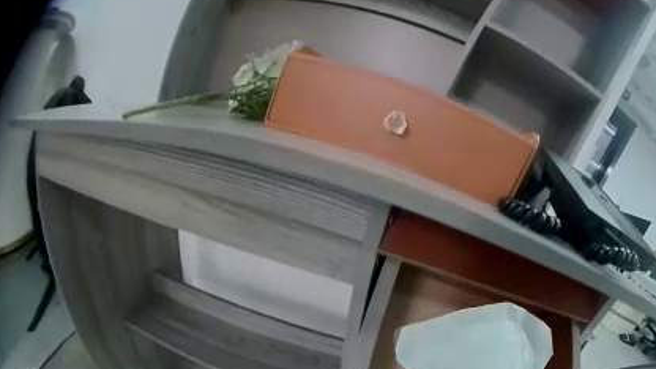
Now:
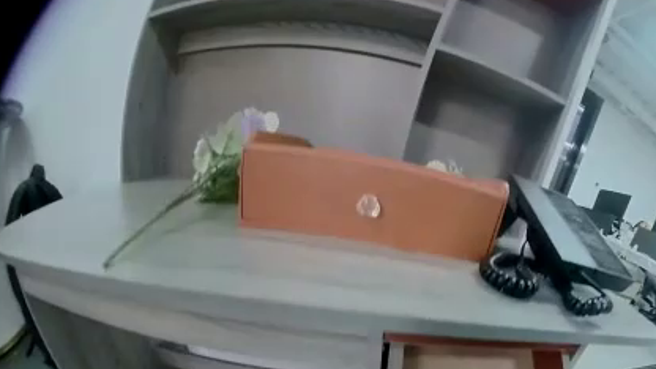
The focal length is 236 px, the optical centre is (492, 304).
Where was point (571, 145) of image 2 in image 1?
[598, 166]
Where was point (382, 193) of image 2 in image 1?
[411, 114]
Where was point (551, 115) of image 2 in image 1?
[585, 109]
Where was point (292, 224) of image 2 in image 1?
[315, 130]
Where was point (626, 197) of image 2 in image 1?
[646, 223]
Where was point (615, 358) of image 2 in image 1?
out of view
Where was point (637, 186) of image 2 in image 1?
out of view
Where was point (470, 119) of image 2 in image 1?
[506, 101]
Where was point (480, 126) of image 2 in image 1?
[514, 110]
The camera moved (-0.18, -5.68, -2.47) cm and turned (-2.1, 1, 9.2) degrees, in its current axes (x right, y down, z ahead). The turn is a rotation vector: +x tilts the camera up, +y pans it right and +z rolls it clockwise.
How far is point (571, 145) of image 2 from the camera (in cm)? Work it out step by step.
In image 1: (598, 166)
Lens distortion: too large to triangulate
Depth ≈ 295.2 cm
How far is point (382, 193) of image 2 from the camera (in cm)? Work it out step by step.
In image 1: (411, 114)
Lens distortion: too large to triangulate
Depth ≈ 17.5 cm
